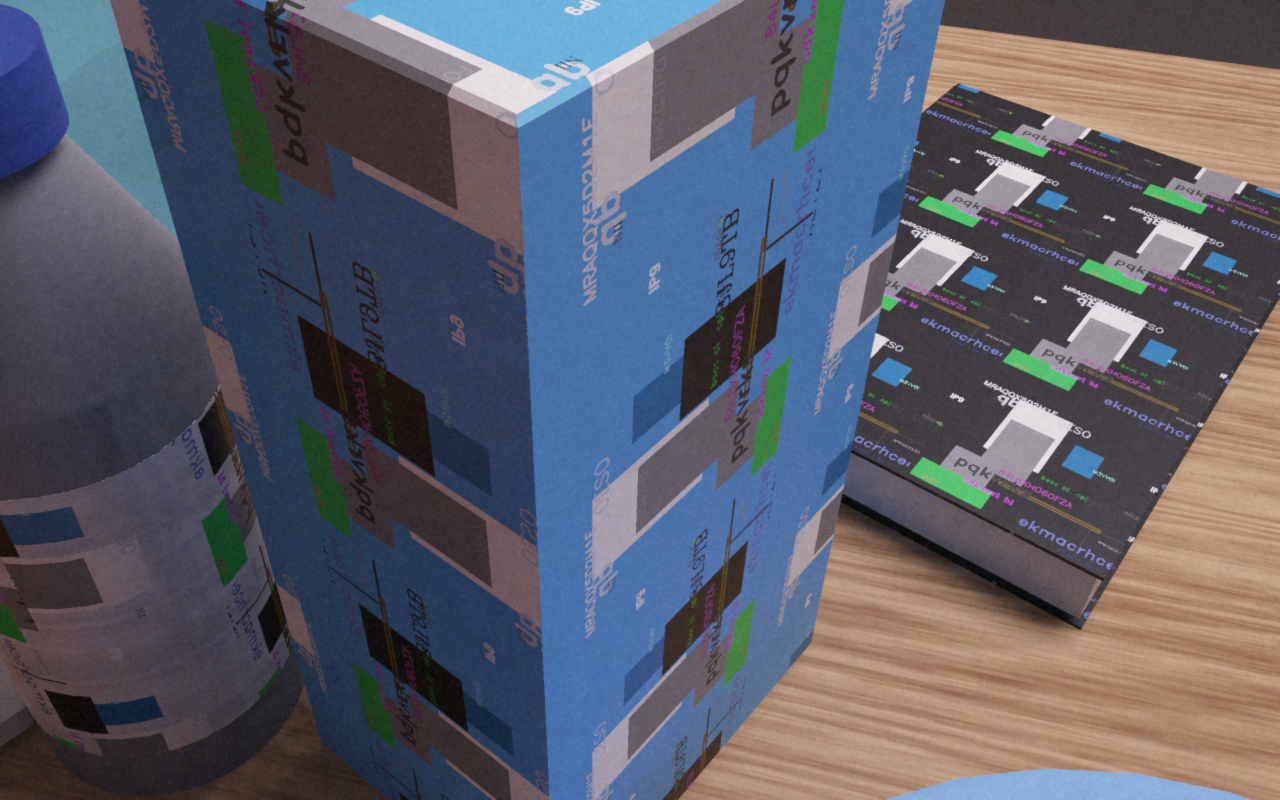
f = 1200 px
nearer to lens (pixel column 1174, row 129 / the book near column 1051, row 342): the book near column 1051, row 342
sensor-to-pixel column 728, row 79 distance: 13.1 centimeters
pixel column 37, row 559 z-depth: 19.0 centimeters
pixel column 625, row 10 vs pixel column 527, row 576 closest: pixel column 625, row 10
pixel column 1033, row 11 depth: 243.2 centimeters
